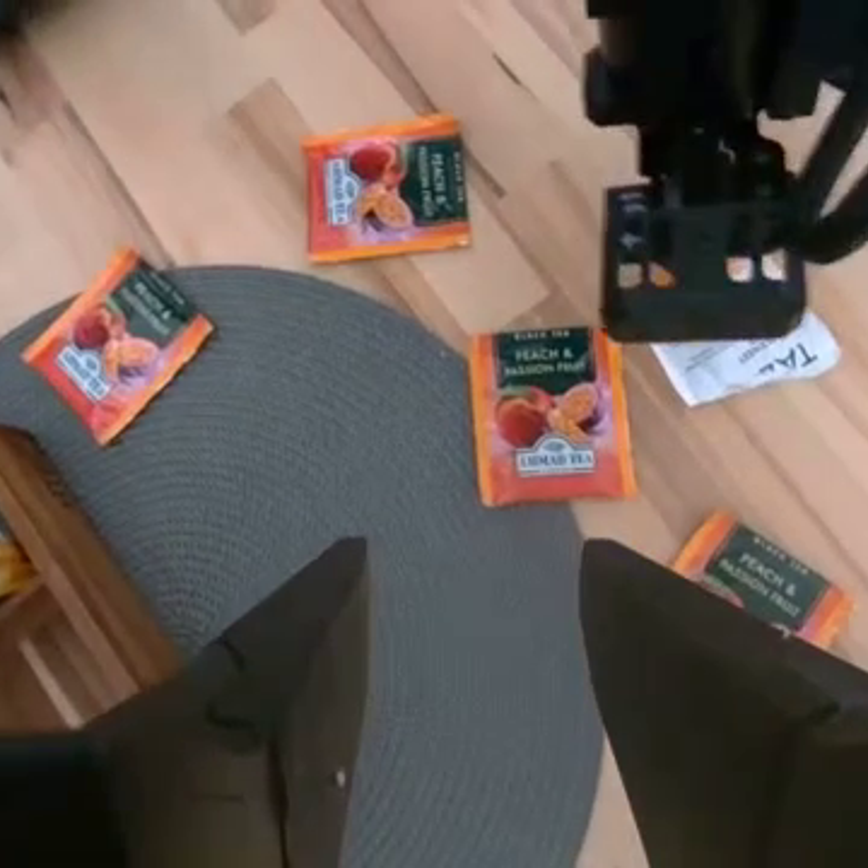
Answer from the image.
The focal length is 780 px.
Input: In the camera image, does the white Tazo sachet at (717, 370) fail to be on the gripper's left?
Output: yes
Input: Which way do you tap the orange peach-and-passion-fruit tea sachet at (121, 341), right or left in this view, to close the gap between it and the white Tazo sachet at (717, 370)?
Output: right
